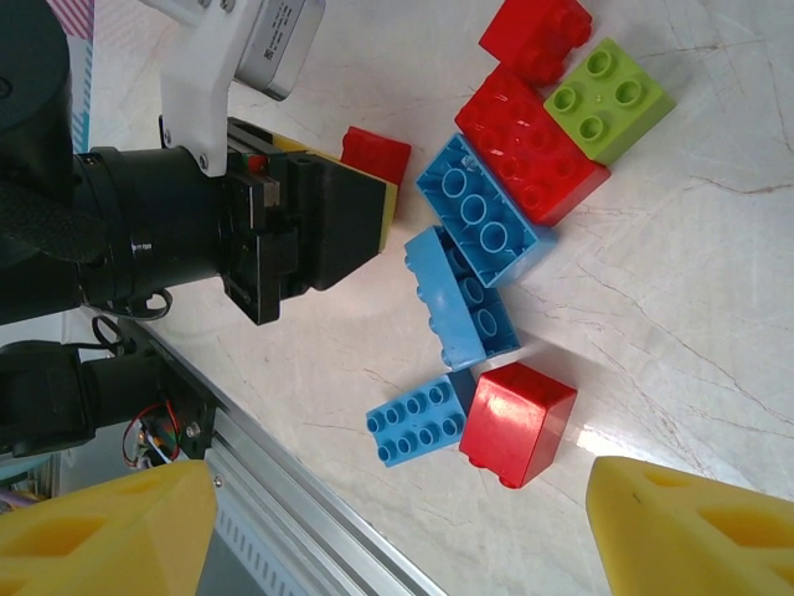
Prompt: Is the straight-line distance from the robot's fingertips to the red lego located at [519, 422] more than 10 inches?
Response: no

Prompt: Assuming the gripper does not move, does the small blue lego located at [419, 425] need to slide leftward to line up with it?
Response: yes

